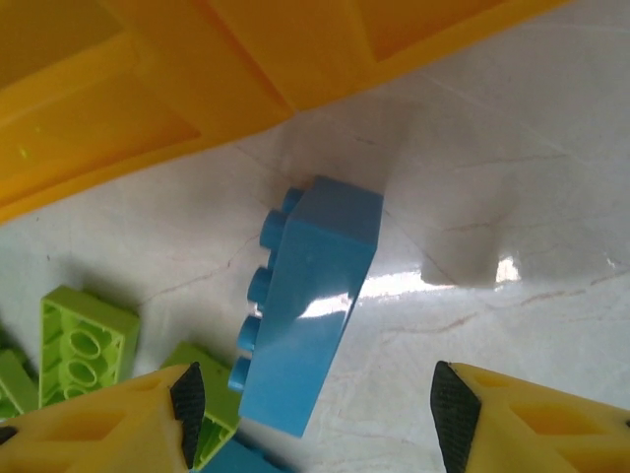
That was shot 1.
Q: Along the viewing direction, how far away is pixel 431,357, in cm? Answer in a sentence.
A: The range from the camera to pixel 431,357 is 12.3 cm.
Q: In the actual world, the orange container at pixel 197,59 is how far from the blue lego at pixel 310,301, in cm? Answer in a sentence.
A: The distance of the orange container at pixel 197,59 from the blue lego at pixel 310,301 is about 5.2 cm.
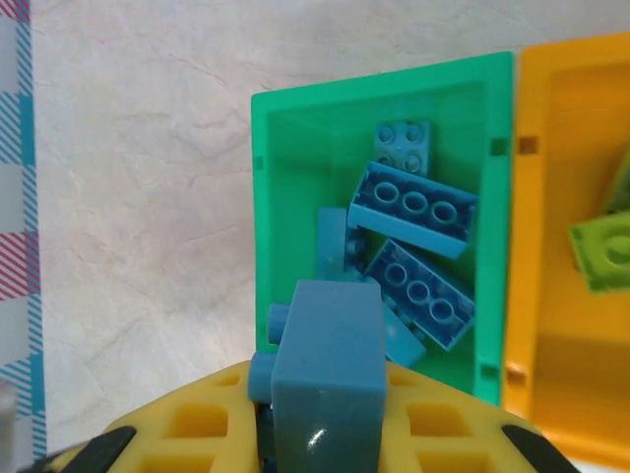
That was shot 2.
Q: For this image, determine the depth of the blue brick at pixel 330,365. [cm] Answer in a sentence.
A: The blue brick at pixel 330,365 appears at a camera distance of 6.5 cm.
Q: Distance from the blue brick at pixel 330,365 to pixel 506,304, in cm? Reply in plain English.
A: Straight-line distance, pixel 506,304 to the blue brick at pixel 330,365: 11.2 cm.
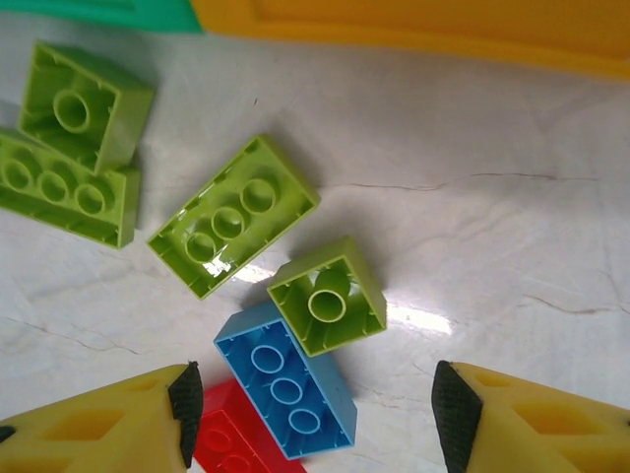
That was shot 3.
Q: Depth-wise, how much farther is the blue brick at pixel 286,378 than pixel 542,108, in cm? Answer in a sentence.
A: The distance from the camera to the blue brick at pixel 286,378 exceeds that to pixel 542,108 by 2.8 cm.
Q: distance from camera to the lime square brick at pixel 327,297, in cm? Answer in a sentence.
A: The camera is separated from the lime square brick at pixel 327,297 by 14.2 cm.
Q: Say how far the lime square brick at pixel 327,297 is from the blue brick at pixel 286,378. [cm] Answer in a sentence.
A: Measured point to point, the lime square brick at pixel 327,297 and the blue brick at pixel 286,378 are 3.7 cm apart.
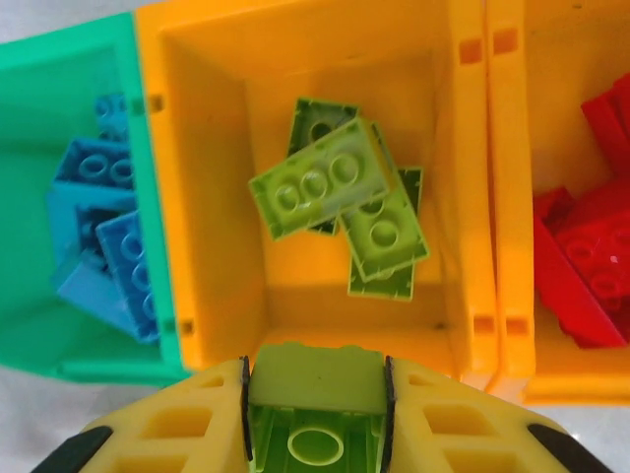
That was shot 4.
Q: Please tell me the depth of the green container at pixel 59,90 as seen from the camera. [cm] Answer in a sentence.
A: In camera coordinates, the green container at pixel 59,90 has a depth of 19.6 cm.
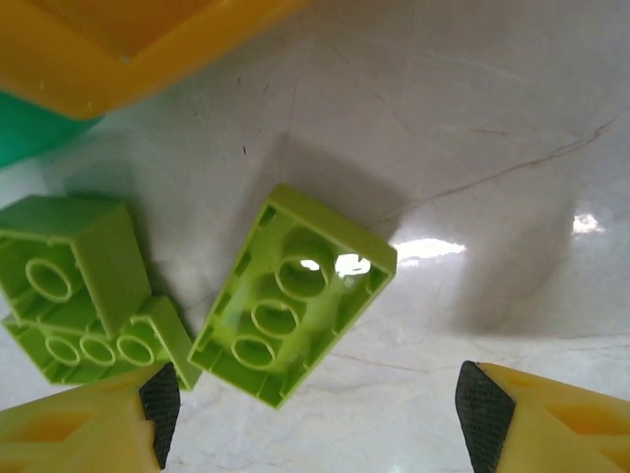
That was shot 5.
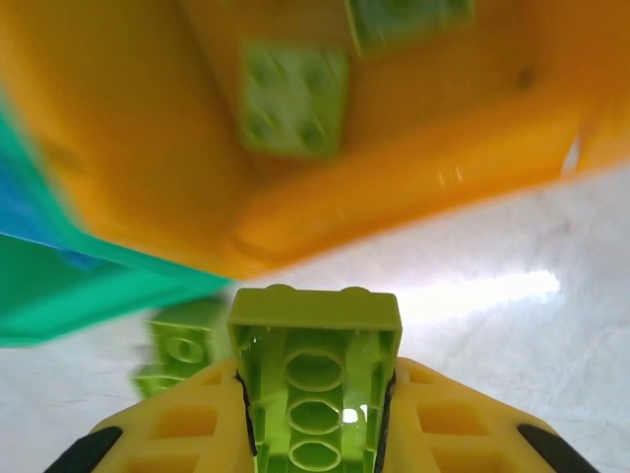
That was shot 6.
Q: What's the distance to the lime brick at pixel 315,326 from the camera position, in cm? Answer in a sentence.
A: The estimated depth of the lime brick at pixel 315,326 from the camera is 7.0 cm.
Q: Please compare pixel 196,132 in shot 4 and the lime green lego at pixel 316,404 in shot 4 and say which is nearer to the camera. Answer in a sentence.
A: Between pixel 196,132 in shot 4 and the lime green lego at pixel 316,404 in shot 4, the one more in the foreground is the lime green lego at pixel 316,404 in shot 4.
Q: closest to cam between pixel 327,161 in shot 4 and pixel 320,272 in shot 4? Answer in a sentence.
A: In the depth comparison of pixel 327,161 in shot 4 and pixel 320,272 in shot 4, the closer one is pixel 327,161 in shot 4.
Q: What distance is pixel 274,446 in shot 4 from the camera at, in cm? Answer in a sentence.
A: Pixel 274,446 in shot 4 appears at a camera distance of 8.2 cm.
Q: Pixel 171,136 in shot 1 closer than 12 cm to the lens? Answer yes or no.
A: yes
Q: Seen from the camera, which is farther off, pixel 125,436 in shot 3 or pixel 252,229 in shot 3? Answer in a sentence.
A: Depth comparison of pixel 125,436 in shot 3 and pixel 252,229 in shot 3: the farther is pixel 252,229 in shot 3.
